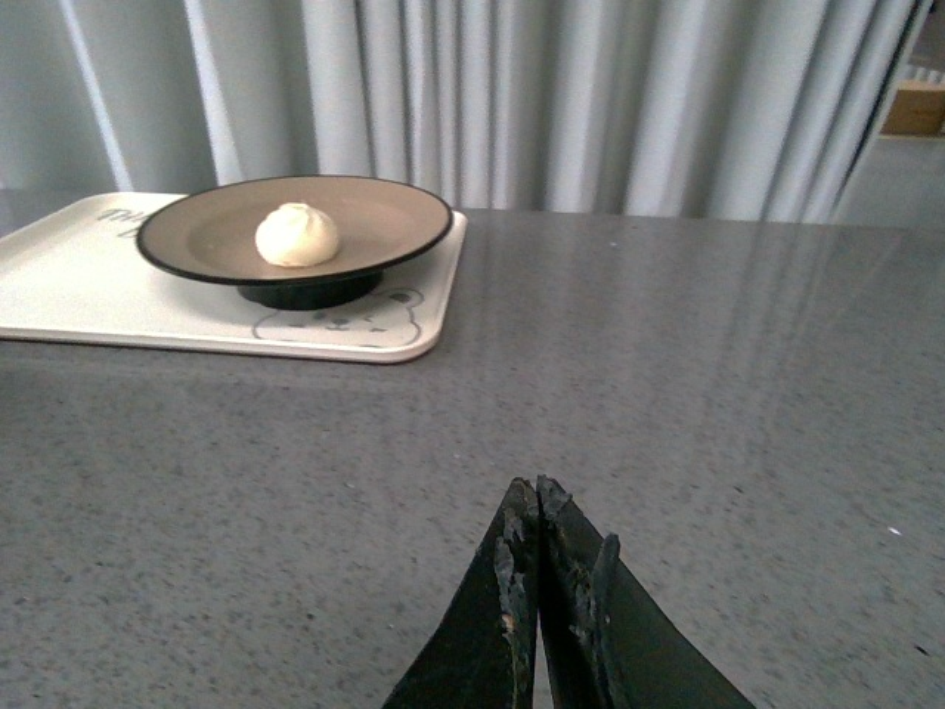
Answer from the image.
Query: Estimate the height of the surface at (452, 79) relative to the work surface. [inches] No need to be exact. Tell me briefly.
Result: The surface at (452, 79) is 5 inches above the work surface.
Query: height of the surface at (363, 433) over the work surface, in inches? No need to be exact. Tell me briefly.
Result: Measured up from the work surface, the surface at (363, 433) is at 0 inches.
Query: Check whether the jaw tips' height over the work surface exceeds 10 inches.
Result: Nope
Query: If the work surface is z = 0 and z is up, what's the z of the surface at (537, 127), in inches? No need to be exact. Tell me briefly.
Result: The surface at (537, 127) is 3 inches above the work surface.
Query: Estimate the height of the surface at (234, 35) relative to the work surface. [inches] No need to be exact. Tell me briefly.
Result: Relative to the work surface, the height of the surface at (234, 35) is 7 inches.
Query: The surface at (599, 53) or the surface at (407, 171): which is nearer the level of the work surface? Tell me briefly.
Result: The one that's lower is the surface at (407, 171).
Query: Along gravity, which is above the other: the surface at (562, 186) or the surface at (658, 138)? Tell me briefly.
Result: The one that's higher is the surface at (658, 138).
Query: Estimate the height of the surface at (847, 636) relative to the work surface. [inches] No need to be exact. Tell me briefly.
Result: The surface at (847, 636) is 0 inches above the work surface.
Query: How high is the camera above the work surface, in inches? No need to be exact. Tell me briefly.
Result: The lens's height over the work surface is 8 inches.
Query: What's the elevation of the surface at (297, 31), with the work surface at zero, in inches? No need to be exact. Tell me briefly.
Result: Relative to the work surface, the height of the surface at (297, 31) is 7 inches.
